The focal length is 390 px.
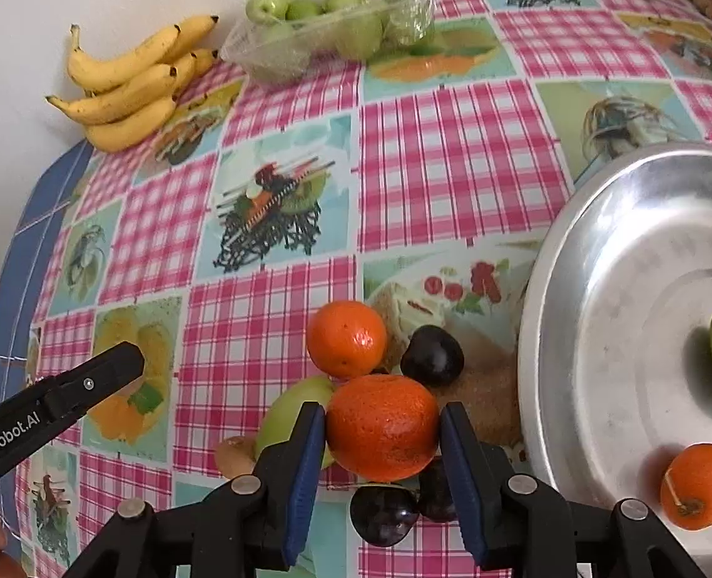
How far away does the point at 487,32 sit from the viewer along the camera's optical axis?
0.864ft

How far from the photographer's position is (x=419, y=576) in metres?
0.137

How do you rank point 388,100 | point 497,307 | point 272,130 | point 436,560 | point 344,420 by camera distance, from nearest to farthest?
point 344,420 → point 436,560 → point 497,307 → point 388,100 → point 272,130

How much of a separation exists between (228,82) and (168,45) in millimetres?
90

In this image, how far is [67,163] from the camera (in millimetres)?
497

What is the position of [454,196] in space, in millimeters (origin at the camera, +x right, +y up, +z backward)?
(55, 53, -208)

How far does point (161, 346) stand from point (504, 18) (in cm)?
39.3

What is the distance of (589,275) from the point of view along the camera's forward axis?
0.157 metres

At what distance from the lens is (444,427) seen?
0.345 feet

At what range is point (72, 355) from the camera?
28.5 cm

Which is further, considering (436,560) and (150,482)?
(150,482)

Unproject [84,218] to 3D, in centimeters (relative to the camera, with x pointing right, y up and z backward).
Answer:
(-32.3, 8.9, -36.7)

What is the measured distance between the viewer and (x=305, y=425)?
10.0 centimetres

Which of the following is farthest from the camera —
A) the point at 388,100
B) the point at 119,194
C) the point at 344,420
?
the point at 119,194

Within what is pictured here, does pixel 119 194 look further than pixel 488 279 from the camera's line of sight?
Yes

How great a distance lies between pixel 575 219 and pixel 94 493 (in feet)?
1.196

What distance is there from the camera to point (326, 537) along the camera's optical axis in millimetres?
159

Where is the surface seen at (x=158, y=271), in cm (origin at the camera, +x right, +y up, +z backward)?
(-15.5, 1.5, -27.3)

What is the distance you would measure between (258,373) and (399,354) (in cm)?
8.1

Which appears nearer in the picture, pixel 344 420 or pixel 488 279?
pixel 344 420

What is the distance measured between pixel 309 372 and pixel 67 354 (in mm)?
270

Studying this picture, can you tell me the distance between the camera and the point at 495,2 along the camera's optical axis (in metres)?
0.279

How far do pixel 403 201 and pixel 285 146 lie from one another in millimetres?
112
